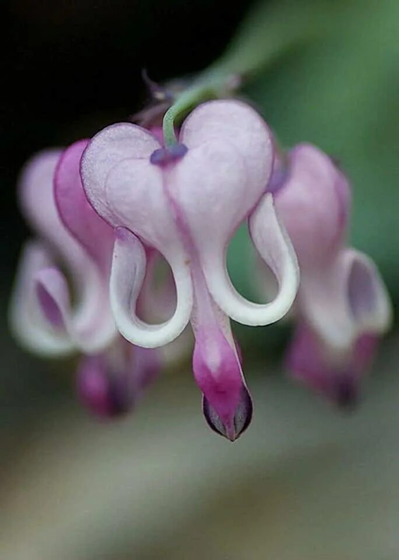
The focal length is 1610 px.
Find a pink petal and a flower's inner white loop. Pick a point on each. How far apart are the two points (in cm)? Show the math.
Pink petal: pixel (217, 366), depth ≈ 11.4 cm
Flower's inner white loop: pixel (271, 256), depth ≈ 11.5 cm
Gap in the image plane ≈ 0.9 cm
Depth gap = 11.5 - 11.4 = 0.1 cm
Straight-line distance = sqrt(gap in the image plane^2 + depth gap^2) = sqrt(0.9^2 + 0.1^2) = 0.9 cm
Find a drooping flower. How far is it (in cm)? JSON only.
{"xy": [193, 236], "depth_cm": 11.5}
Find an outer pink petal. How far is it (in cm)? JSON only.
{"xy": [81, 207], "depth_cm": 12.4}
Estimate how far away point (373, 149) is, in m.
0.184
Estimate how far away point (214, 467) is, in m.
0.173
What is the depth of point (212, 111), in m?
0.117
